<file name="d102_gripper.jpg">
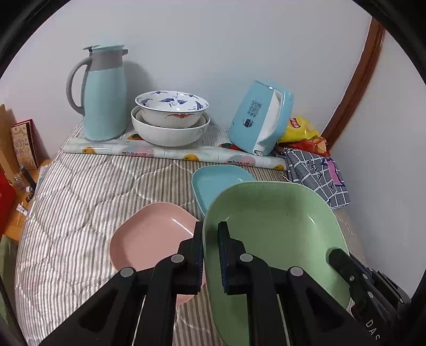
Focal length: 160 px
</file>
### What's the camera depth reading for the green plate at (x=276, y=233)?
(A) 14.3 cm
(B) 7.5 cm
A

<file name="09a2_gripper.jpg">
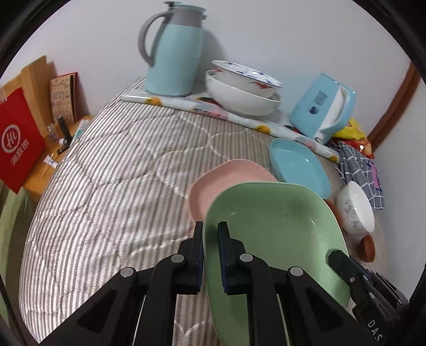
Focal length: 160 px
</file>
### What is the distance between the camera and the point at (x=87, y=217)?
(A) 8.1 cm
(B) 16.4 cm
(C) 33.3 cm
B

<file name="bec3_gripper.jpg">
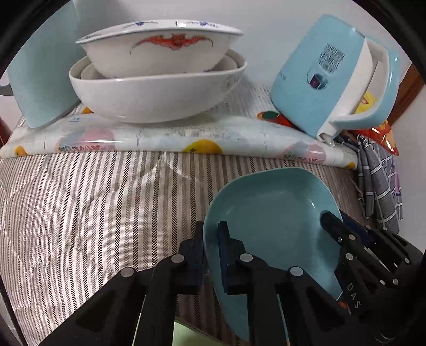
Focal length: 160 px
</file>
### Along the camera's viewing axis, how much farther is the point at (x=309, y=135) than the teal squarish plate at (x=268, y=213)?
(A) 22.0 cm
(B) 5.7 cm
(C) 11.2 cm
B

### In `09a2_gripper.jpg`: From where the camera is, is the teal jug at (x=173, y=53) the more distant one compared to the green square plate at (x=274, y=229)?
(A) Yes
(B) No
A

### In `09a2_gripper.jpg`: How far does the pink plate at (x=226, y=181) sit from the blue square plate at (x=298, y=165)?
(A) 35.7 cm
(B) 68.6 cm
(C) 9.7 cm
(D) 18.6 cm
D

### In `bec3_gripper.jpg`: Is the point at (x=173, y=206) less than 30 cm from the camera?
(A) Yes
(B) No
A

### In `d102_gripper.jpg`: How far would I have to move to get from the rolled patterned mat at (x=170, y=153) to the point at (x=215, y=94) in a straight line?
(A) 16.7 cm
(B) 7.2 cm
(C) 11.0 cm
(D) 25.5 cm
D

